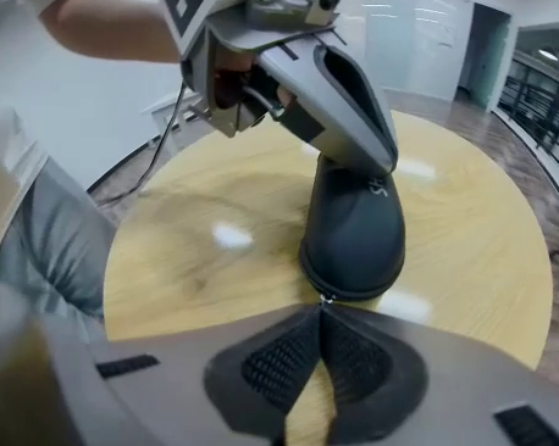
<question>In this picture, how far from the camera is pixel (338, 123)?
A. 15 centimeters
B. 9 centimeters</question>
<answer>B</answer>
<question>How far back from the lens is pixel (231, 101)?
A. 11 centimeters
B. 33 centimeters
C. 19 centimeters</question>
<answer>A</answer>
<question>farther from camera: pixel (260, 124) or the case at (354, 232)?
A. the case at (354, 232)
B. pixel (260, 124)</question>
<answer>B</answer>
